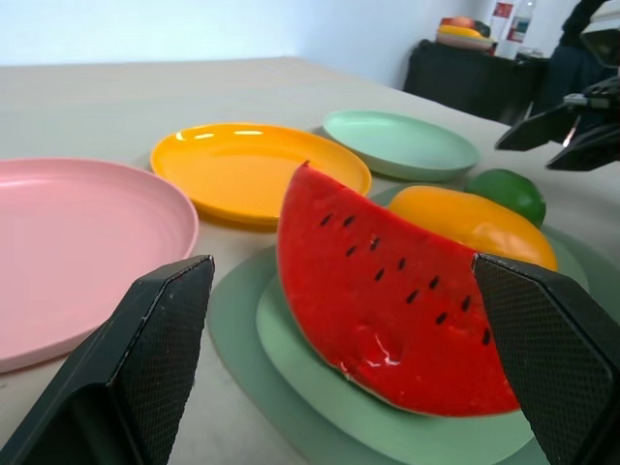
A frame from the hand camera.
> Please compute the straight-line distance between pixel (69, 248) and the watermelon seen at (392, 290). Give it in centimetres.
About 19.6 centimetres
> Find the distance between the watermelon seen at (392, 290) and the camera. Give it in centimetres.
About 16.6 centimetres
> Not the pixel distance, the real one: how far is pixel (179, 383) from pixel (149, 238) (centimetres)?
About 18.6 centimetres
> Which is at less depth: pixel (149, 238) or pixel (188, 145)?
Pixel (149, 238)
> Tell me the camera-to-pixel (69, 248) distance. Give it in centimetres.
About 23.3 centimetres
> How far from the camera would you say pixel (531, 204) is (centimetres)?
About 29.0 centimetres
